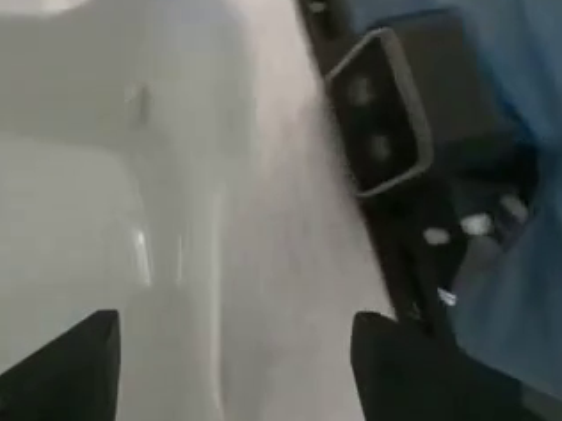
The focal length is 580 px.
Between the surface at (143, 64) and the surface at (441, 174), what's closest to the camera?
The surface at (441, 174)
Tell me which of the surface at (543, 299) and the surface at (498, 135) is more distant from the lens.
The surface at (543, 299)
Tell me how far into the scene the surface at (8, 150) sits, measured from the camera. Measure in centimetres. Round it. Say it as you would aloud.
Eighteen centimetres
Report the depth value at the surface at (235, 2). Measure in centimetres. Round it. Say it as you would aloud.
Twenty-one centimetres
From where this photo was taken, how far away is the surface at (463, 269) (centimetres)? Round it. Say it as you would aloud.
Twenty centimetres
